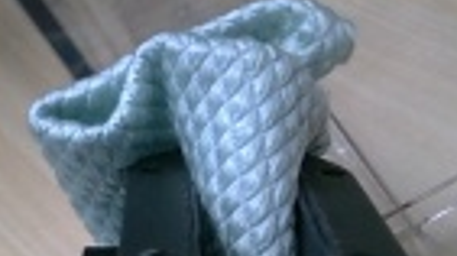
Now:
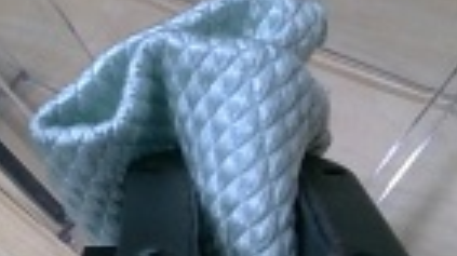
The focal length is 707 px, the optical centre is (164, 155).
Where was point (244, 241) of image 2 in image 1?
moved
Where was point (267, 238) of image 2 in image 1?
moved
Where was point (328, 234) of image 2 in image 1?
on the gripper
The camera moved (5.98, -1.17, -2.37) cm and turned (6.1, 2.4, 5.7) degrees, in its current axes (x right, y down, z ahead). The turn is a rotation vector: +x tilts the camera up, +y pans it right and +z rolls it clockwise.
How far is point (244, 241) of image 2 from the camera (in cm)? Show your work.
In image 1: it moved, so can't triangulate
Estimated depth ~ 8.6 cm
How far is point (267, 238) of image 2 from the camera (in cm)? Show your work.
In image 1: it moved, so can't triangulate
Estimated depth ~ 8.6 cm
